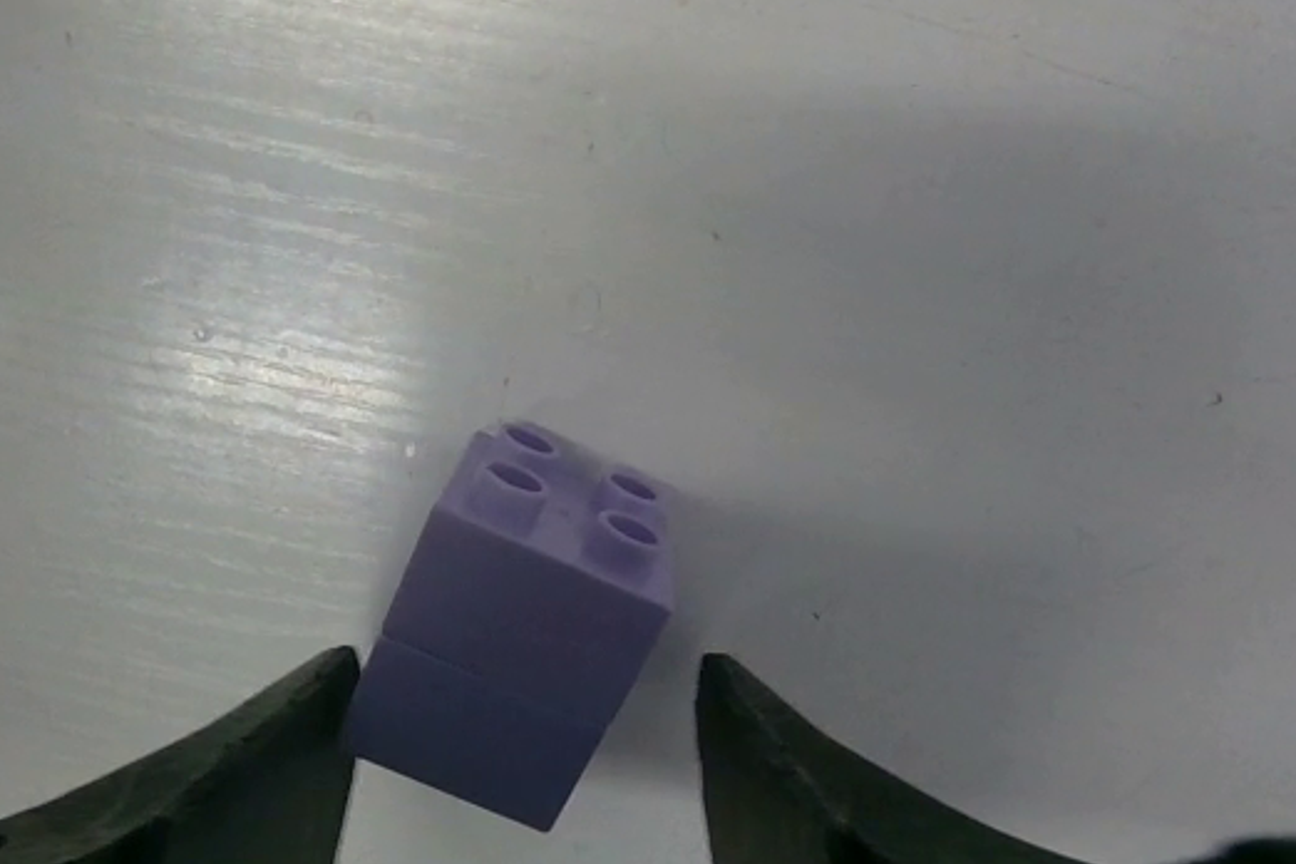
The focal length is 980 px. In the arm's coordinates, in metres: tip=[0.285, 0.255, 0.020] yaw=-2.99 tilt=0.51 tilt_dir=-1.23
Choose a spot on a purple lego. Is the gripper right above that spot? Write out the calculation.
Purple lego: pixel (532, 604)
Spot straight below the gripper: (525, 676)
Offset right in the image ≈ 0.006 m
Offset up in the image ≈ 0.023 m
Image right, in the arm's axes = (cos(yaw), sin(yaw)) = (cos(-2.99), sin(-2.99)) = (-0.989, -0.151)
Image up, in the arm's axes = (-sin(yaw), cos(yaw)) = (0.151, -0.989)
Move = offset right × image right + offset up × image up = 0.006 × (-0.989, -0.151) + 0.023 × (0.151, -0.989) = (-0.002, -0.024) m
Target = tip + move = (0.285, 0.255) + (-0.002, -0.024) = (0.283, 0.231) m
Distance to move = √((-0.002)² + (-0.024)²) = 0.024 m
Lined up (within 0.02 m)? 0.024 ≥ 0.02, so no
